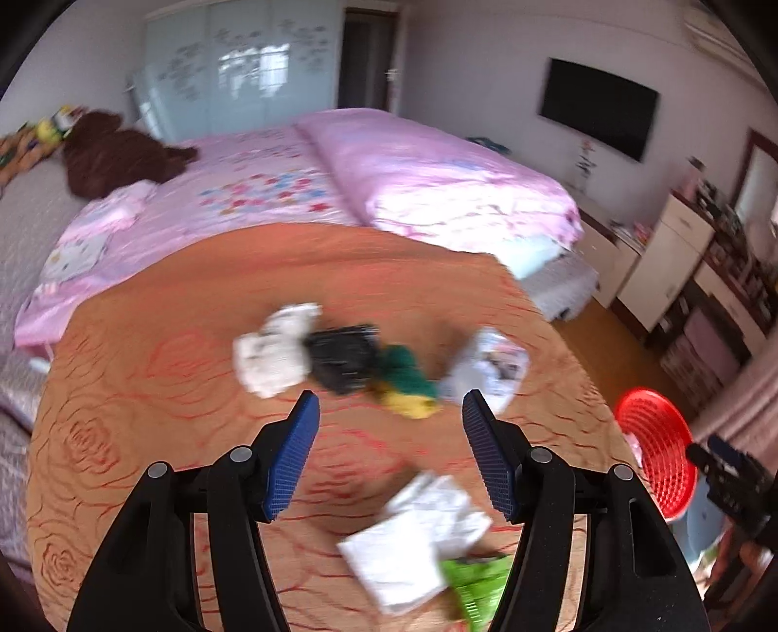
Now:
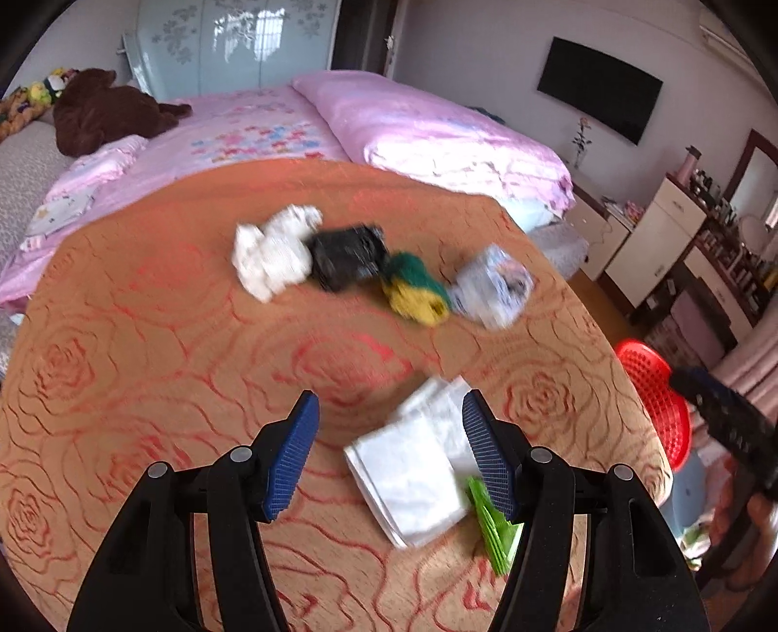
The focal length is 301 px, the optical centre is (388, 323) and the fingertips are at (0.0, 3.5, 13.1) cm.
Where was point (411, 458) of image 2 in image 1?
[398, 546]
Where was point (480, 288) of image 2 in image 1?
[471, 381]
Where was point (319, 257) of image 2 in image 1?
[317, 358]
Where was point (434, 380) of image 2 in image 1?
[423, 475]
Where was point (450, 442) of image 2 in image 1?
[437, 528]
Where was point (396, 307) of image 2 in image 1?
[389, 405]
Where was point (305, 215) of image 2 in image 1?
[302, 313]
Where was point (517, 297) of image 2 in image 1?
[508, 383]
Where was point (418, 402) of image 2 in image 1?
[408, 495]
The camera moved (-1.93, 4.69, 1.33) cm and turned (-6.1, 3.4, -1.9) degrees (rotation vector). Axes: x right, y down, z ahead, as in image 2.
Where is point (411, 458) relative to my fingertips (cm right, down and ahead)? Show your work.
In image 1: (398, 546)
Lens distortion: too large to triangulate
Depth ~ 13.3 cm
Right of the camera ~ 1.1 cm
Down from the camera ~ 6.5 cm
Offset = (right, down, depth) - fingertips = (1.1, 6.5, 13.3) - (0.0, 3.5, 13.1) = (1.1, 3.0, 0.2) cm
Between the fingers? no
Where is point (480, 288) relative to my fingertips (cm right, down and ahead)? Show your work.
In image 1: (471, 381)
Lens distortion: too large to triangulate
Depth ~ 21.2 cm
Right of the camera ~ 6.7 cm
Down from the camera ~ -2.6 cm
Offset = (right, down, depth) - fingertips = (6.7, -2.6, 21.2) - (0.0, 3.5, 13.1) = (6.7, -6.1, 8.1) cm
Between the fingers? no
